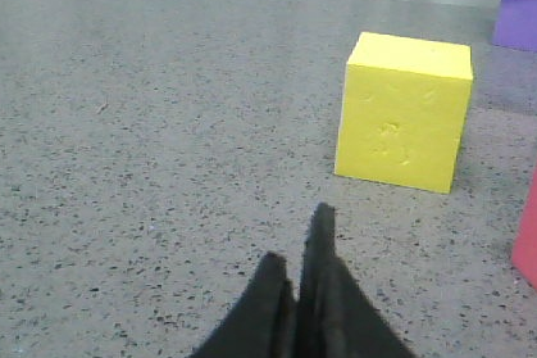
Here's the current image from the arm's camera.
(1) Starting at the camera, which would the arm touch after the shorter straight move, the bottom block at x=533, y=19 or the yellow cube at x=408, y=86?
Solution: The yellow cube
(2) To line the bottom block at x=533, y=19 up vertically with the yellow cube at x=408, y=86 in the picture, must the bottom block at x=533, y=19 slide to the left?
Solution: Yes
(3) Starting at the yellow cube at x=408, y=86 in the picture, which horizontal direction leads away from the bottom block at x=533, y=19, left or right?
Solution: Left
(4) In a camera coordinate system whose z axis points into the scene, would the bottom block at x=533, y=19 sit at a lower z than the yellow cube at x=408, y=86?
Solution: No
